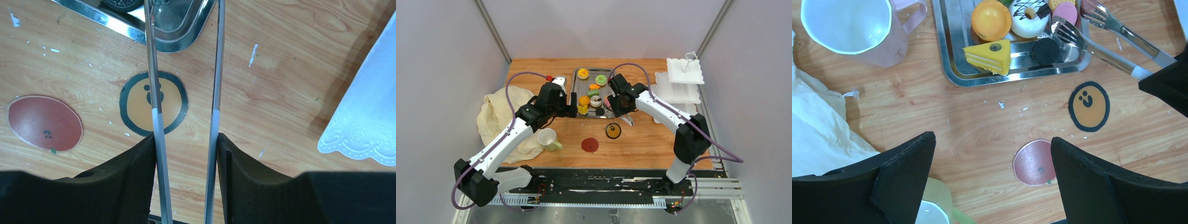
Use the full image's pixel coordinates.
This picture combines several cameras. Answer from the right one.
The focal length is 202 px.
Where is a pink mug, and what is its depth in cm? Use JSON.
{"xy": [852, 28], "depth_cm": 26.9}
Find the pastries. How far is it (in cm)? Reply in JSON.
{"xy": [990, 18], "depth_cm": 30.7}
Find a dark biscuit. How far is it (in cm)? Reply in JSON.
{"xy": [1046, 50], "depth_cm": 34.0}
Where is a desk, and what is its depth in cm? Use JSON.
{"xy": [979, 126], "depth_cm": 33.7}
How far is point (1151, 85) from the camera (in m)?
0.240
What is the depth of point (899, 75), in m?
0.316
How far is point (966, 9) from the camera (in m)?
0.329
